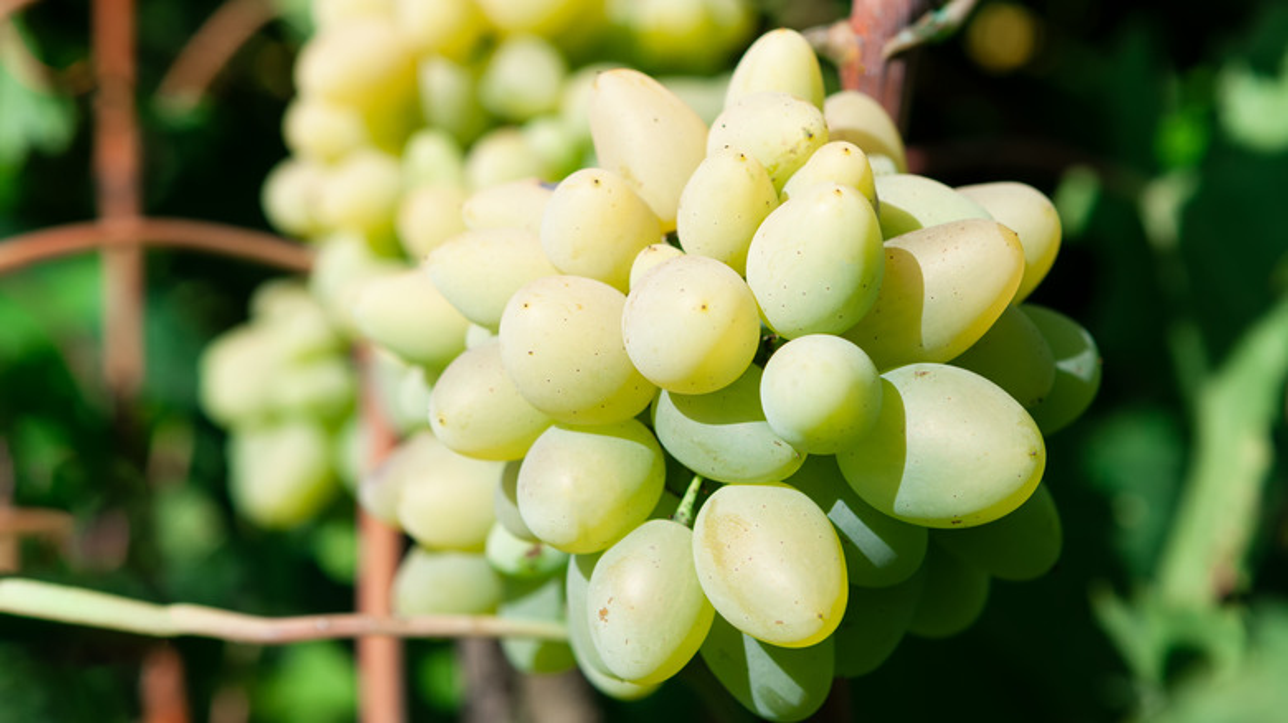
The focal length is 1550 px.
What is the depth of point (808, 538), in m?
0.203
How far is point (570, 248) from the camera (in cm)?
21.5
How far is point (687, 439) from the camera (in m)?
0.212
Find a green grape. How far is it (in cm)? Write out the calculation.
Location: (945, 449)
Edge pixels: (838, 453), (1044, 449)
Span in the image = √((1044 − 838)² + (453 − 449)²) = 206 px
Real span ≈ 2.7 cm
Distance from the camera = focal length × real span ÷ span in the image = 1550 × 2.7 ÷ 206 = 20.3 cm
